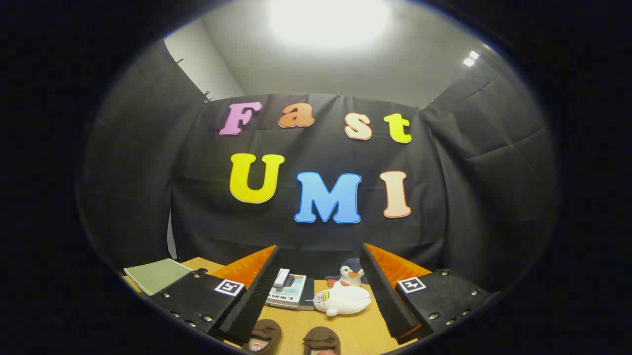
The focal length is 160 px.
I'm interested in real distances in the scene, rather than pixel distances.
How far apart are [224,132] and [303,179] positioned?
68.7 centimetres

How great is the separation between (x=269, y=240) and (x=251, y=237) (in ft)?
0.343

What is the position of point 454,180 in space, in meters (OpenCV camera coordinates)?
(0.808, -0.025, 0.727)

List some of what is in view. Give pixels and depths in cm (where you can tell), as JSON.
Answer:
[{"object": "green notebook", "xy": [155, 275]}, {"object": "wooden table", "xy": [355, 330]}, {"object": "white plush toy", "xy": [341, 300], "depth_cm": 36.6}, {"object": "small penguin toy", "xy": [350, 273], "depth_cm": 48.2}]

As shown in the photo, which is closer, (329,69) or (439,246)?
(439,246)

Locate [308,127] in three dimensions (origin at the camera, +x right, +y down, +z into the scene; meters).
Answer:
(-0.069, -0.393, 0.937)

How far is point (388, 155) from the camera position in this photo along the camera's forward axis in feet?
2.922

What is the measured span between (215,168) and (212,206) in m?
0.275

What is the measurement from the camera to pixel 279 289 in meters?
0.455

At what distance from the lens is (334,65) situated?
4.745ft

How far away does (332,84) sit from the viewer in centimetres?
174.3

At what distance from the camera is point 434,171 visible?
32.69 inches

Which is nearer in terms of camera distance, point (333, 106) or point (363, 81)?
point (333, 106)

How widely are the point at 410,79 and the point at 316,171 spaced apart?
186.2 cm

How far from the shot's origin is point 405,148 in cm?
90.6

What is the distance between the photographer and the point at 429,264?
65.8cm

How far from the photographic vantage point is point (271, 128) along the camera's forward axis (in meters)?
0.940

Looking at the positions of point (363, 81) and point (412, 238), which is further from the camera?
point (363, 81)
